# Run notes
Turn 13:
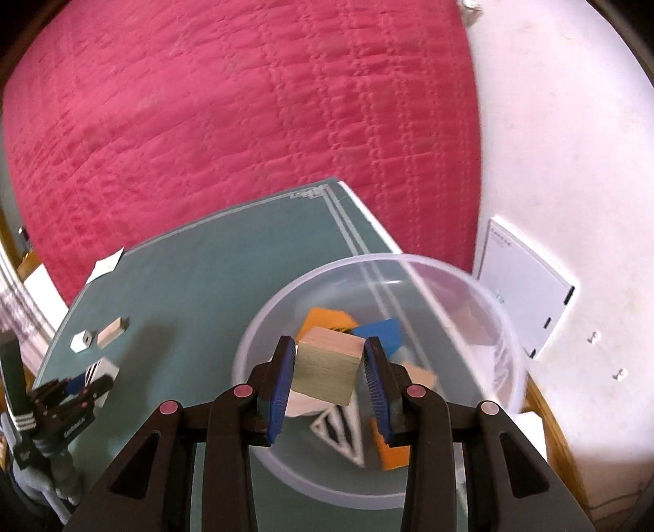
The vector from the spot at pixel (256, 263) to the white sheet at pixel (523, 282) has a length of 782 mm.
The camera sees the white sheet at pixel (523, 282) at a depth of 631 mm.
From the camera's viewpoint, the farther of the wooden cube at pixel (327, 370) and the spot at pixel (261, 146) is the spot at pixel (261, 146).
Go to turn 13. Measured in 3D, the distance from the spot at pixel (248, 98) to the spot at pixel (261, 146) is 133 mm.
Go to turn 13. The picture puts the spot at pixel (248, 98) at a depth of 471 mm.
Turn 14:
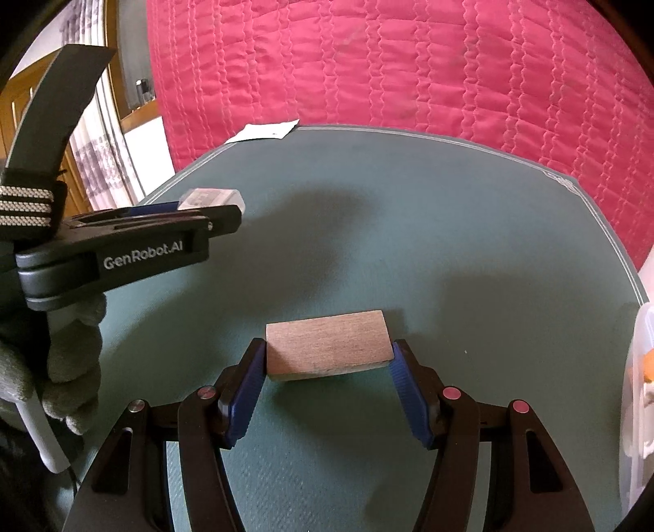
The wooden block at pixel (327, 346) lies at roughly 115 mm from the camera.
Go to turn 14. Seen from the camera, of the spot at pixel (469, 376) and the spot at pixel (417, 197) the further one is the spot at pixel (417, 197).
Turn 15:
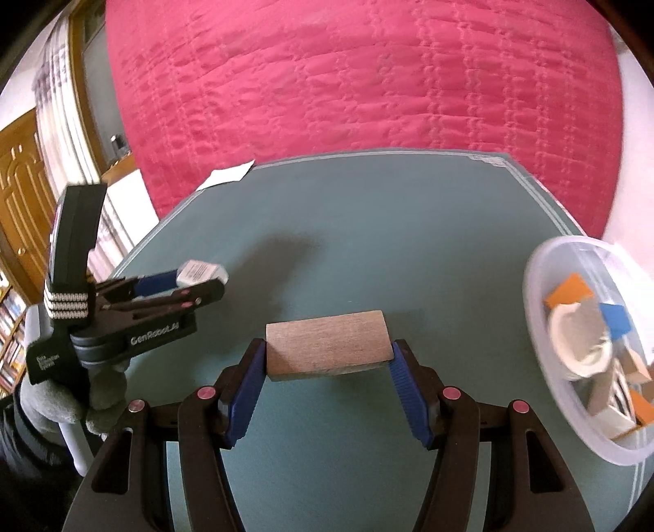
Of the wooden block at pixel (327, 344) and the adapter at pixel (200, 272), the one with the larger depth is the adapter.
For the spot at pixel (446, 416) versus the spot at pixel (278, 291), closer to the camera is the spot at pixel (446, 416).
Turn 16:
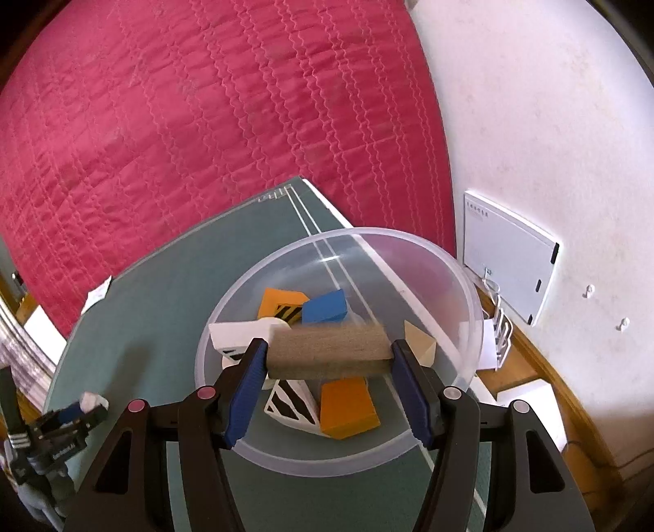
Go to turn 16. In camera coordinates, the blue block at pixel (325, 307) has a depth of 207 mm.
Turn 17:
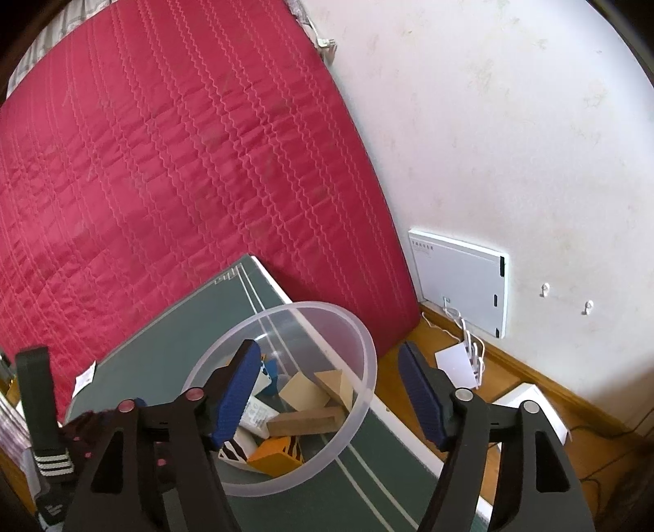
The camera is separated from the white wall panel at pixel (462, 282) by 762 mm.
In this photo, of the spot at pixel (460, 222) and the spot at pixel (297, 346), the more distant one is the spot at pixel (460, 222).
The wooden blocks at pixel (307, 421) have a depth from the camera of 170 mm.
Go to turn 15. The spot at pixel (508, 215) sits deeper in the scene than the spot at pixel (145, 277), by 67 mm.
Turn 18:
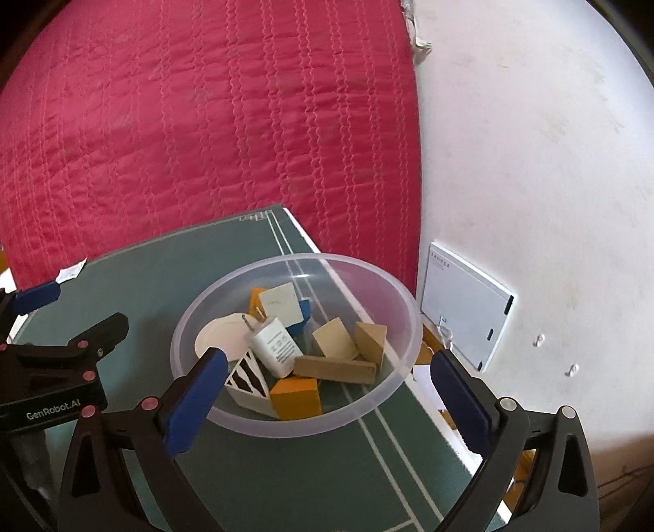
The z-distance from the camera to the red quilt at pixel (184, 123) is 501 mm.
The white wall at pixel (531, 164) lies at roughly 413 mm from the camera.
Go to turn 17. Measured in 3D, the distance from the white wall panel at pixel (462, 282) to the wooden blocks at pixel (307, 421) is 758 mm.
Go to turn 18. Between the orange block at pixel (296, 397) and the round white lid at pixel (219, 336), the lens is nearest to the orange block.
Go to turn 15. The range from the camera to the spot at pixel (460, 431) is 55 mm.
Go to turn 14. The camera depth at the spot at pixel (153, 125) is 1063 mm.
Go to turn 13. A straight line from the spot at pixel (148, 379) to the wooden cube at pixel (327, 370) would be 248 mm long.
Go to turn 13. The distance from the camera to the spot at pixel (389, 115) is 550 mm.
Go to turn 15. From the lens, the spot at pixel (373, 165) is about 441 mm away.
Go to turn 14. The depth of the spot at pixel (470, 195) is 247 mm.
